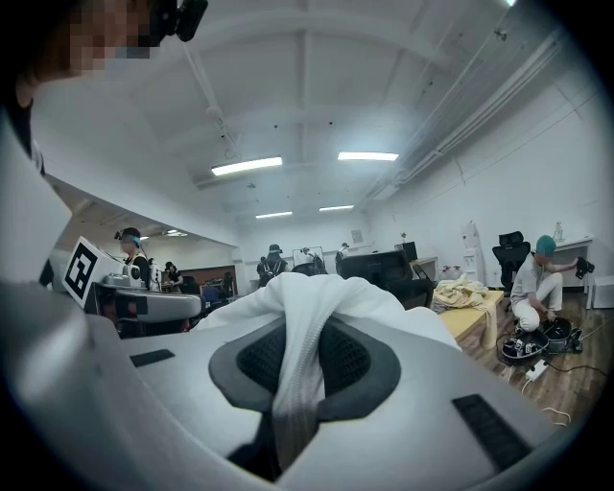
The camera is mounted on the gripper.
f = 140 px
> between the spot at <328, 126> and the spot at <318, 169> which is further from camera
The spot at <318, 169>
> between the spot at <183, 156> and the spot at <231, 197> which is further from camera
The spot at <231, 197>
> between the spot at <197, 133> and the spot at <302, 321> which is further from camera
The spot at <197, 133>
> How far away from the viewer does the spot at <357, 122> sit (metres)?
2.39 metres
